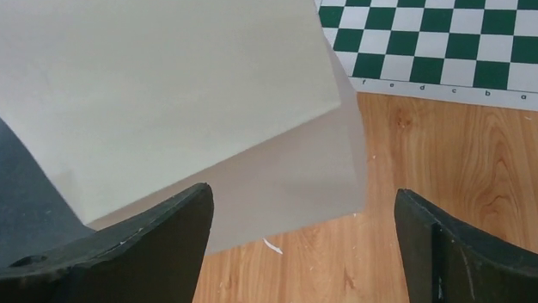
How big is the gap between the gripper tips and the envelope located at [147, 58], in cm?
7.9 centimetres

